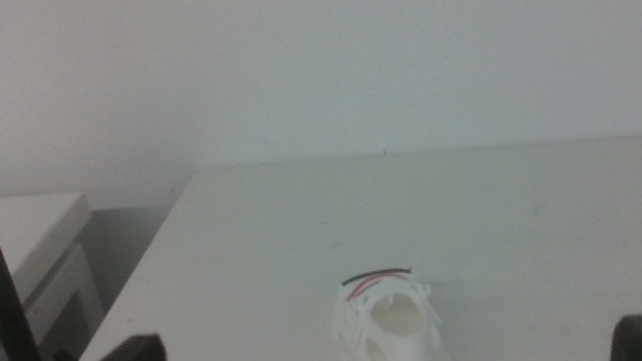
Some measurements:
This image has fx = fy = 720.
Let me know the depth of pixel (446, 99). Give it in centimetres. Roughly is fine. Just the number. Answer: 64
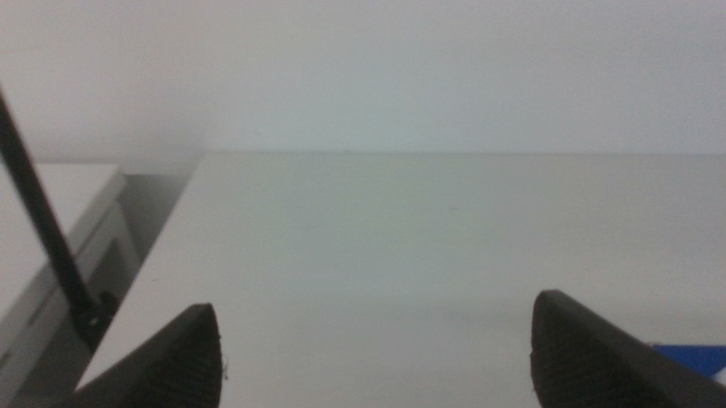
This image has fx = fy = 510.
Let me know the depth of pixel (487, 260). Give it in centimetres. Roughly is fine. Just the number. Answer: 48
